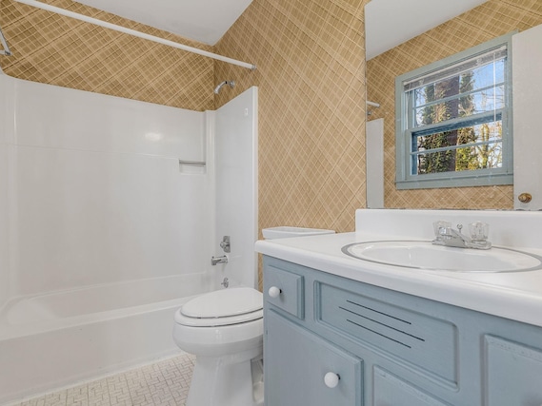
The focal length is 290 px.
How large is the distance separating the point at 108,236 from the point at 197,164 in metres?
0.93

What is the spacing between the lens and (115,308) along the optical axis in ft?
7.17

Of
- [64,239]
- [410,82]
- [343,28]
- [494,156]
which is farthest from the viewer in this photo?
[64,239]

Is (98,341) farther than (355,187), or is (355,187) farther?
(98,341)

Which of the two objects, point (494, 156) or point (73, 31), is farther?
point (73, 31)

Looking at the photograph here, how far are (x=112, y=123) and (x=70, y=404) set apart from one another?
6.02 feet

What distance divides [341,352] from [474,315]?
342 mm

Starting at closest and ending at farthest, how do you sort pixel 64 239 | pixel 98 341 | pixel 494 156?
pixel 494 156, pixel 98 341, pixel 64 239

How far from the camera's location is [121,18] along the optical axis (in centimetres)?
227

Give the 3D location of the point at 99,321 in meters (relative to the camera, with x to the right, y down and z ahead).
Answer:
(-1.04, 0.72, 1.75)

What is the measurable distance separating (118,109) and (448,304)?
2484 millimetres

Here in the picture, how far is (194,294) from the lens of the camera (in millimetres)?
2478

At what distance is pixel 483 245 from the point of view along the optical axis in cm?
83

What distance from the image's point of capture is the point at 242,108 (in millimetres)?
2153

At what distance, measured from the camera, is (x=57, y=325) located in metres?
1.65

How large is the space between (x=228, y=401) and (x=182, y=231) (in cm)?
148

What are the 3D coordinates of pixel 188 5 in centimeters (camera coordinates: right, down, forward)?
(-60, -144, 209)

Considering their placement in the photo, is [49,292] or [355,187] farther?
[49,292]

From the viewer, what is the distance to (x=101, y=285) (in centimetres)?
216

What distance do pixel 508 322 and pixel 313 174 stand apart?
1.18 m

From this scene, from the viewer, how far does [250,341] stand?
1.28 m

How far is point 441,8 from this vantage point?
1.04 m

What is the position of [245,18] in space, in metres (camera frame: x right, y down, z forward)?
(-0.19, -1.37, 2.14)
